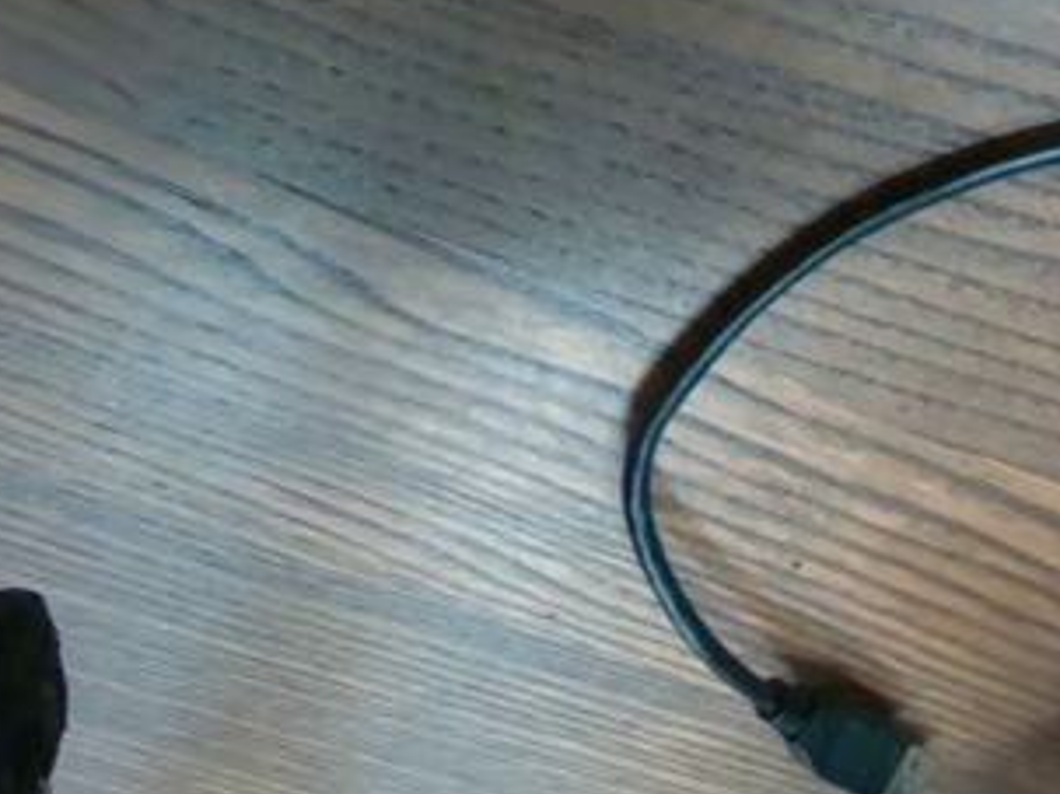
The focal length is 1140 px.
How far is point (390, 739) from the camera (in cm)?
22.8
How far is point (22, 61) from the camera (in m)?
0.151
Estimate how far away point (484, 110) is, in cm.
15.5
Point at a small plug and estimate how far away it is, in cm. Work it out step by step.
Pixel: (837, 725)
Edges: (825, 778), (867, 694)
Size in the image = √((867 - 825)² + (778 - 694)²) = 94 px
True size ≈ 1.8 cm
Depth = focal length · true size / size in the image = 1140 · 1.8 / 94 = 21.8 cm
